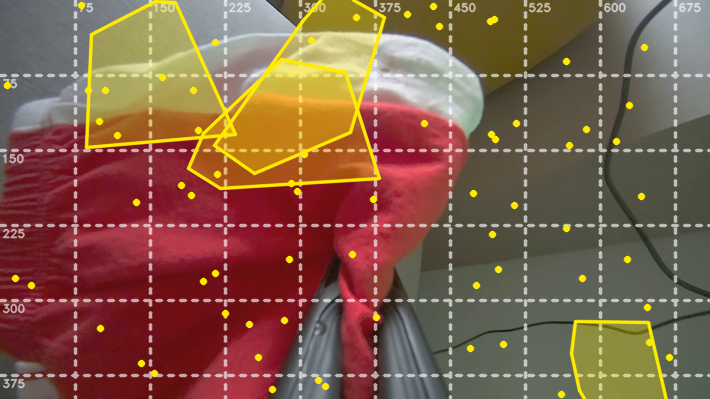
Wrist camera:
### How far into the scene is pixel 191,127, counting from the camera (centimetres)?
Estimated at 13.9 centimeters.

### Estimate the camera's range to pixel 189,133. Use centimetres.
Looks like 13.9 centimeters.

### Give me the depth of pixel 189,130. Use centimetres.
It's about 13.9 centimeters away.

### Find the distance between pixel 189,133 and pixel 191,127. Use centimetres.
Around 0.3 centimeters, point to point.

